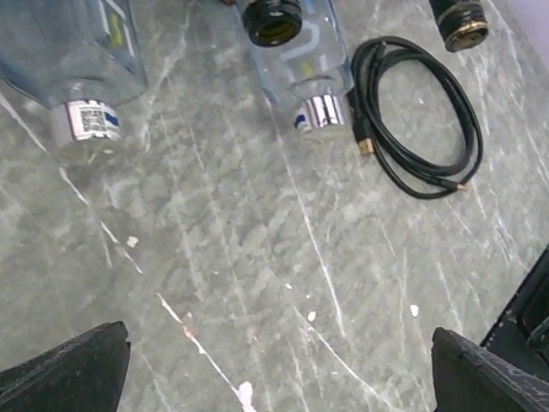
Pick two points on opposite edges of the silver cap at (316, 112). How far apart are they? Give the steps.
True size ~ 3.3 cm
Edges: (293, 118), (341, 107)
Apparent size = sqrt((341 - 293)**2 + (118 - 107)**2) = 49 px
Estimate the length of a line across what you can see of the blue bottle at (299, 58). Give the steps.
True size ~ 5.9 cm
Edges: (257, 72), (345, 44)
Apparent size = sqrt((345 - 257)**2 + (72 - 44)**2) = 92 px
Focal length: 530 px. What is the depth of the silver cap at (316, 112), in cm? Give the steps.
Depth = focal length * true size / apparent size = 530 * 3.3 / 49 = 35.7 cm
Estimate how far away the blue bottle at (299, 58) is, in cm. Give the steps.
Depth = focal length * true size / apparent size = 530 * 5.9 / 92 = 34.0 cm
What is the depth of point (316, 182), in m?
0.44
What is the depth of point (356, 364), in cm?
41.8
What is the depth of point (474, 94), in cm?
58.4
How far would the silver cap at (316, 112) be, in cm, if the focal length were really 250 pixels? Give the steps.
Depth = focal length * true size / apparent size = 250 * 3.3 / 49 = 16.8 cm
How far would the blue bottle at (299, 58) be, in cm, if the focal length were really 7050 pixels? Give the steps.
Depth = focal length * true size / apparent size = 7050 * 5.9 / 92 = 452.1 cm
